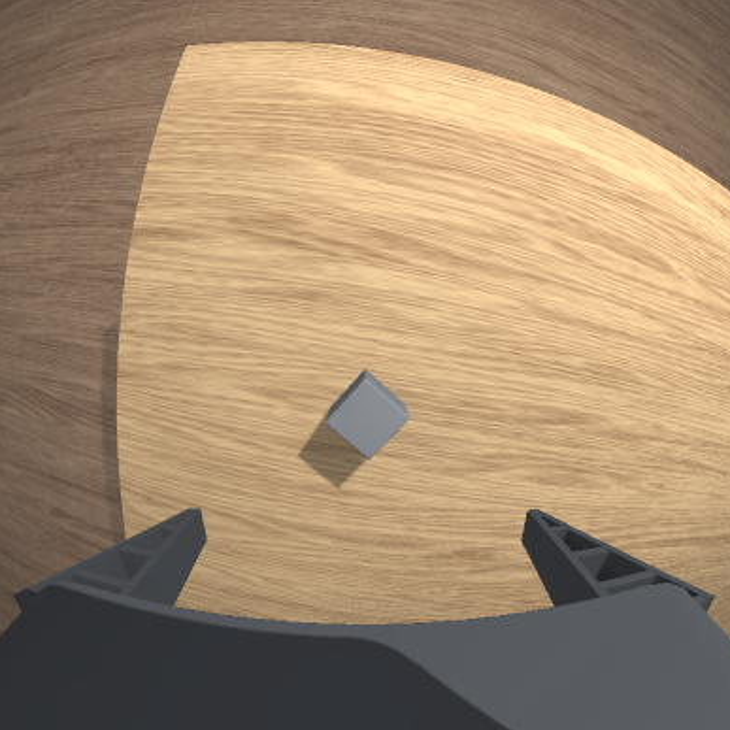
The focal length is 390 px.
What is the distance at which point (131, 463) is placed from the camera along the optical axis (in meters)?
0.258

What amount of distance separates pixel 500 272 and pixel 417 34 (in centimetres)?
94.4

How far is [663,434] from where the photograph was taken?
254 mm

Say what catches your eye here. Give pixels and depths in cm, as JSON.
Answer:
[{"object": "block", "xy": [366, 414], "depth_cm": 21.6}]

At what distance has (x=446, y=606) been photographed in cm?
27.7

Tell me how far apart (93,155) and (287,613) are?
1167mm

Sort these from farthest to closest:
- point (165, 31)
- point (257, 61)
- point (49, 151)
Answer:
point (49, 151) → point (165, 31) → point (257, 61)

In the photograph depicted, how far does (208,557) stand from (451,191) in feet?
1.053

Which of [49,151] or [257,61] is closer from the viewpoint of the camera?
[257,61]

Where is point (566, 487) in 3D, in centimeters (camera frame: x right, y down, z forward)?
(15.3, 9.1, 26.0)

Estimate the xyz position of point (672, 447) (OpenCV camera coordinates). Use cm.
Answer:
(26.0, 6.7, 25.6)

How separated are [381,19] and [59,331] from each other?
1.203 meters

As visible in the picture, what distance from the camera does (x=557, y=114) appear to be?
21.7 cm

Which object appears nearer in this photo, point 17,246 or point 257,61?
point 257,61

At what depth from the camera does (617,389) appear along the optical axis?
0.813 feet

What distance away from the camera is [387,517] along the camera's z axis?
0.862 ft

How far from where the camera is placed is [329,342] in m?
0.244

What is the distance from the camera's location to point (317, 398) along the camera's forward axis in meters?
0.249
